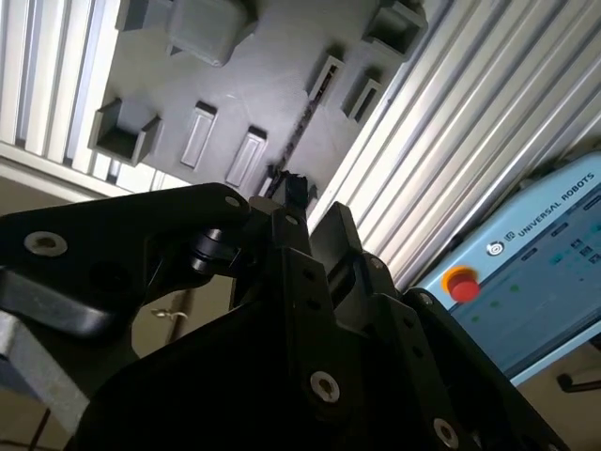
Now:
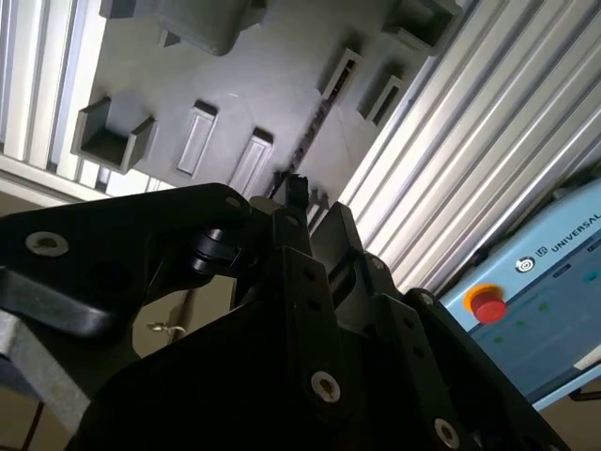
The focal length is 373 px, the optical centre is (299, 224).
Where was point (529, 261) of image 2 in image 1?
[498, 245]
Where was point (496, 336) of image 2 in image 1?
[473, 316]
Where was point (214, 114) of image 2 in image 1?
[214, 113]
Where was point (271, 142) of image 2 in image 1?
[265, 138]
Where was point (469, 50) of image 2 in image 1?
[439, 55]
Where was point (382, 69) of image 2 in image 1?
[362, 72]
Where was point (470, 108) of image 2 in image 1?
[442, 107]
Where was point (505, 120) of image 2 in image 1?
[474, 118]
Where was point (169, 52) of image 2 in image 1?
[174, 59]
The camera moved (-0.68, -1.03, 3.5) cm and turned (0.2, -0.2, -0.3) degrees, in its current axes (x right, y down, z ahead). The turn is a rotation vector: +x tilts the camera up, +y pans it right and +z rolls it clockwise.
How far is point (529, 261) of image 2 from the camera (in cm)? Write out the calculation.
Same point in image 1: (498, 245)
Lens distortion: small
Without the rotation = (498, 245) rotated by (-0.2, 0.2, 0.3) degrees = (500, 247)
Parallax in x = 500 - 529 = -29 px
Pixels from centre = 500 - 299 = 201 px
Depth = (focal length × move right - pixels from centre × move ahead) / parallax = (373 × (-0.68) - 201 × 3.5) / (-29) = (-253.64 - 703.5) / (-29) = -957.14 / (-29) = 33.0 cm
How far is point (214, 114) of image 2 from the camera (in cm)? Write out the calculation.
Same point in image 1: (214, 113)
Lens distortion: small
Without the rotation = (214, 113) rotated by (-0.2, 0.2, 0.3) degrees = (216, 114)
Parallax in x = 216 - 214 = 2 px, too small to triangulate
Depth ≈ 27.4 cm
